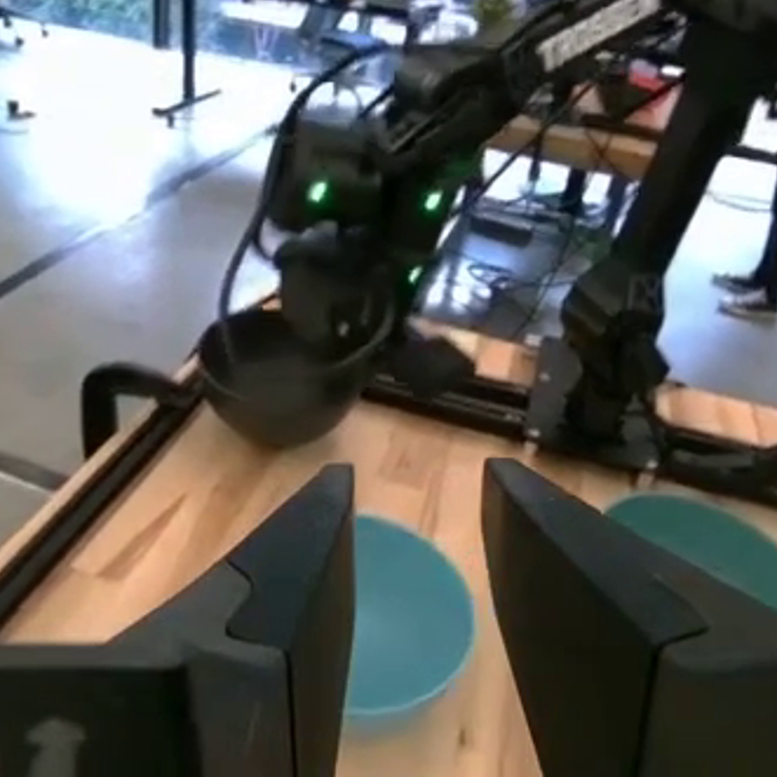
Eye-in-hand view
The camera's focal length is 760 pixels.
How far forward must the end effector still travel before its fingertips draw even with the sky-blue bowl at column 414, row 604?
318 mm.
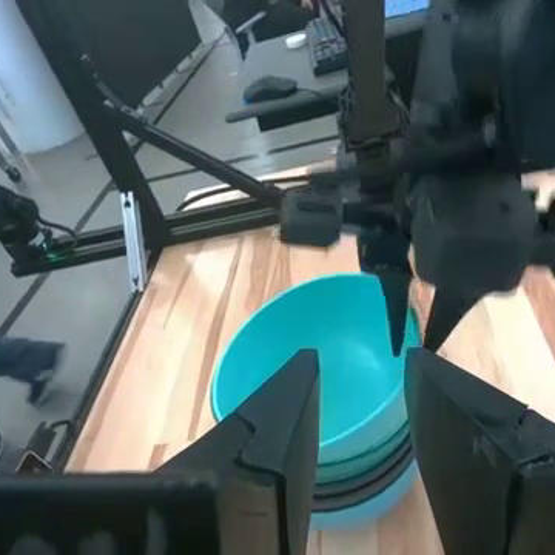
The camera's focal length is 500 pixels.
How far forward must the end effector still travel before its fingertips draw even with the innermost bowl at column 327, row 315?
267 mm.
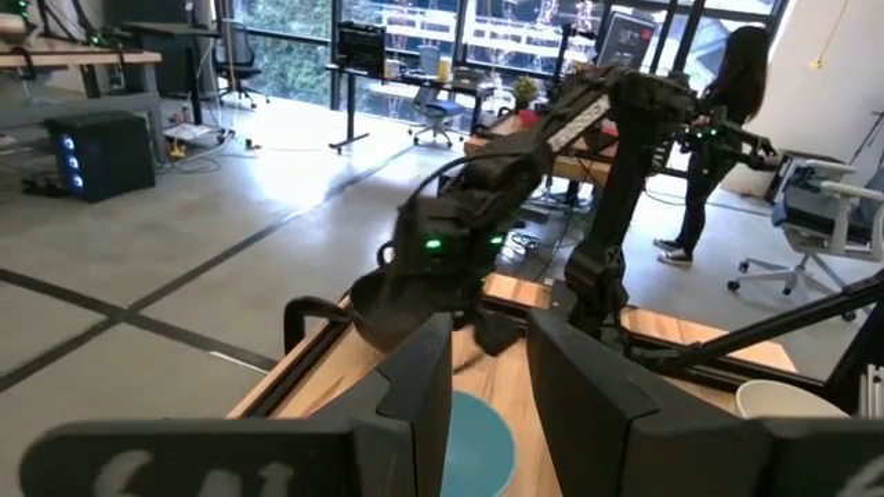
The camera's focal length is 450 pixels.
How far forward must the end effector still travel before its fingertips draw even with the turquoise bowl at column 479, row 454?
286 mm.
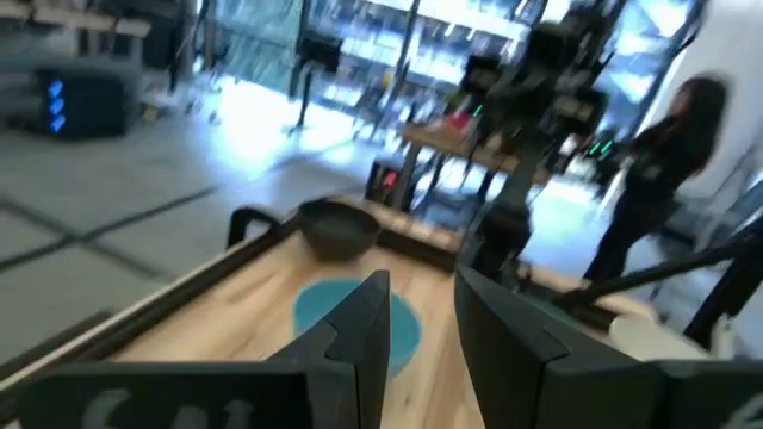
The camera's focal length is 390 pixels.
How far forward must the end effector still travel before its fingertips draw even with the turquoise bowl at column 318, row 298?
317 mm.
